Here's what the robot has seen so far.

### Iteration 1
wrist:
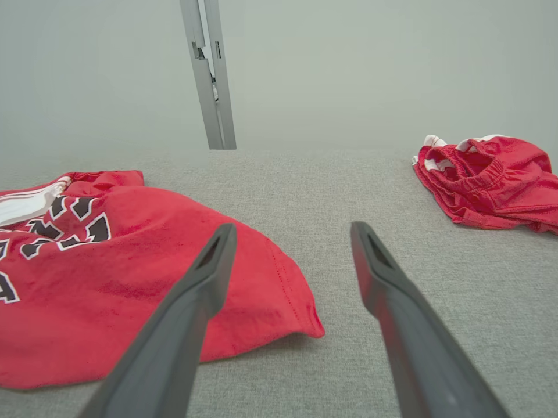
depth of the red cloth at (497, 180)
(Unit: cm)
About 26.9 cm.
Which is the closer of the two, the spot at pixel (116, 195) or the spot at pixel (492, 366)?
The spot at pixel (492, 366).

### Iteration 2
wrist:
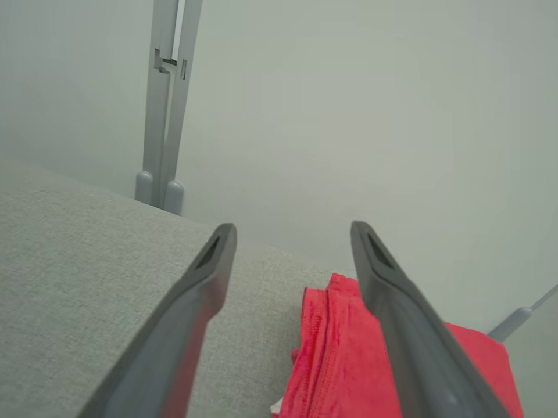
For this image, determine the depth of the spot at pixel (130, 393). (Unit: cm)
About 5.5 cm.
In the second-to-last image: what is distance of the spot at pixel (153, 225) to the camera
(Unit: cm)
About 22.6 cm.
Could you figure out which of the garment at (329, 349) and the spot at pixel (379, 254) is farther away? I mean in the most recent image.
The garment at (329, 349).
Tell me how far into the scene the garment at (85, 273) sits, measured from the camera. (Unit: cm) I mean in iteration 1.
About 21.7 cm.
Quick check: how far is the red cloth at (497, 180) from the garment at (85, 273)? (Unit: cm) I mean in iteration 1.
About 36.8 cm.
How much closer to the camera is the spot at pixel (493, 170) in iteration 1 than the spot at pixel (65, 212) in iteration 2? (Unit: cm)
4.5 cm.
